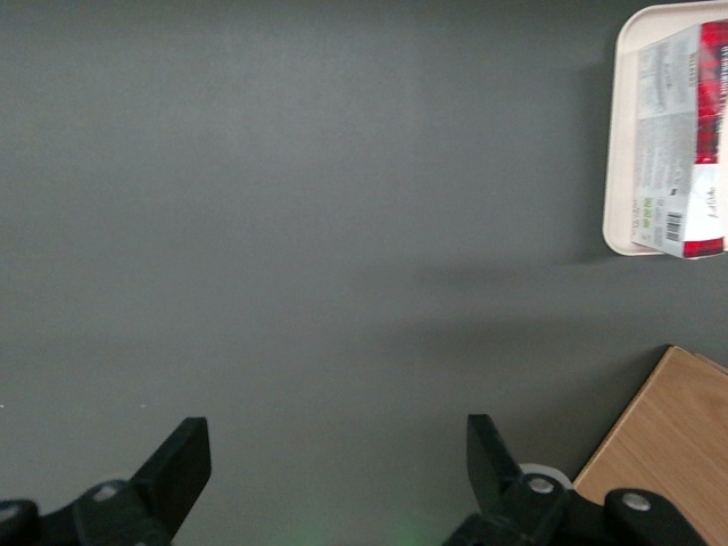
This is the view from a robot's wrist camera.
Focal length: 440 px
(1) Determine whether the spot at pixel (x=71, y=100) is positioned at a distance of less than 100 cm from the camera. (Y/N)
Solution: Y
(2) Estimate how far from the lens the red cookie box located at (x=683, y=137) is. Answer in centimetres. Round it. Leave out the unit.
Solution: 42
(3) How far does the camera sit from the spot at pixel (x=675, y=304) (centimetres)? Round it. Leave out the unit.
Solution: 54
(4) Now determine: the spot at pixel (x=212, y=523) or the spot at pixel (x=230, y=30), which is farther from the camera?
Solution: spot at pixel (x=212, y=523)
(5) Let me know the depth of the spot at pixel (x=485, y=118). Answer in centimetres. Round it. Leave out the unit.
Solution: 50
